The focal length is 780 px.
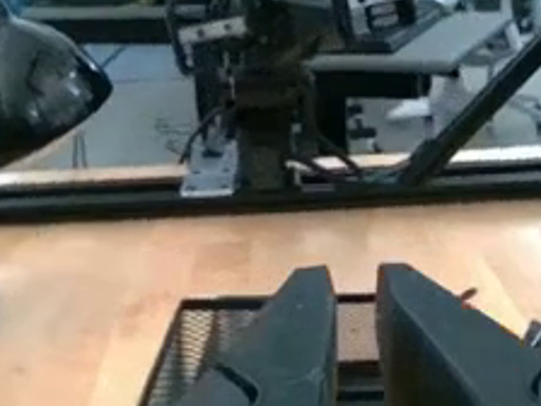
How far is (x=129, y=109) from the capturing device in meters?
3.79

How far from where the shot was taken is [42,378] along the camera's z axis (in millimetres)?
494

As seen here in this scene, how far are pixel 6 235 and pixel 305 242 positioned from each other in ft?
0.92

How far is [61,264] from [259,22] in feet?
0.89

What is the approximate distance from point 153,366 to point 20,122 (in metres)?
0.17

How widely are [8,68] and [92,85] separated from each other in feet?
0.18

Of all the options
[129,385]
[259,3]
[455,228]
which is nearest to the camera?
[129,385]

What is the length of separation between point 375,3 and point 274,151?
0.21 meters

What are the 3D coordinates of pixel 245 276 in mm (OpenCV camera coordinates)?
(-20, 57, 621)

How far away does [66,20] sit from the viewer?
1326 mm

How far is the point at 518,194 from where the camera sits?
2.450ft

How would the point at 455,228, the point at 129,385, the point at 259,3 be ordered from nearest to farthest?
the point at 129,385
the point at 259,3
the point at 455,228

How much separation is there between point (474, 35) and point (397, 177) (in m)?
0.69

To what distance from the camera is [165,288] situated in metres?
0.60

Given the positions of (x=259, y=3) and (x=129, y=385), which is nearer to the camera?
(x=129, y=385)

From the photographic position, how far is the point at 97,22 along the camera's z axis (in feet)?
4.31

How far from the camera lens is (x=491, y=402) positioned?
0.221ft

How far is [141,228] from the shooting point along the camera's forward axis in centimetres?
73.2

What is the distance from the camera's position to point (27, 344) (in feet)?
1.76

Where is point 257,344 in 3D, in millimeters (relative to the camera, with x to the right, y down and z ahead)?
(-1, 14, 80)

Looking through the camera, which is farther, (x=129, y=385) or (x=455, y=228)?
(x=455, y=228)

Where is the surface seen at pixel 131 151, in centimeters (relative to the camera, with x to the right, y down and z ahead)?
(-57.3, -21.7, 323.1)
